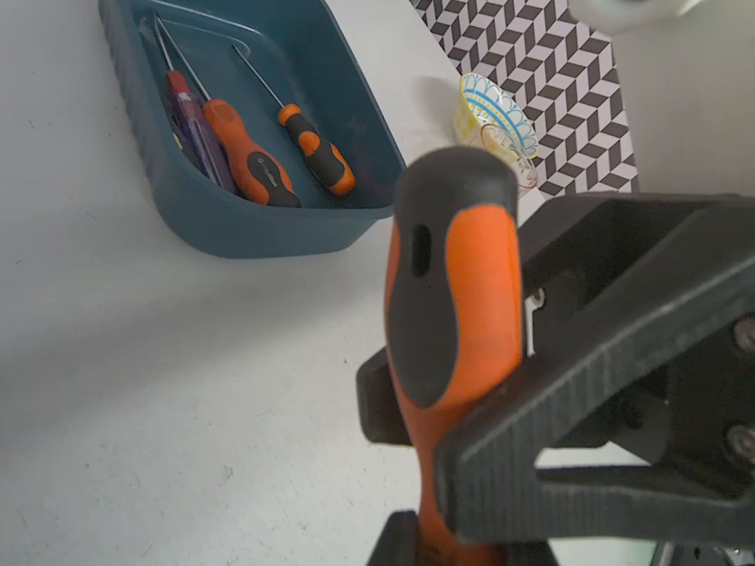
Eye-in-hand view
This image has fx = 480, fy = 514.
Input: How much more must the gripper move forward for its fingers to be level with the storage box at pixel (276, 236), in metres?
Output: Approximately 0.20 m.
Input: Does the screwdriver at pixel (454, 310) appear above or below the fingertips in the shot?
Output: Above.
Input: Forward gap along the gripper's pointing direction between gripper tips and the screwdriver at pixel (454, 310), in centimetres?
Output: Approximately 1 cm.
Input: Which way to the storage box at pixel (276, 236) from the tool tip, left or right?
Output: Left.
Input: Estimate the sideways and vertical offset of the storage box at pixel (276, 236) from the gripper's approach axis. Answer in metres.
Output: Left by 0.09 m; down by 0.04 m.
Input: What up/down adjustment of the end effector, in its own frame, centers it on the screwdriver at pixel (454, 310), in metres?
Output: Up by 0.04 m.
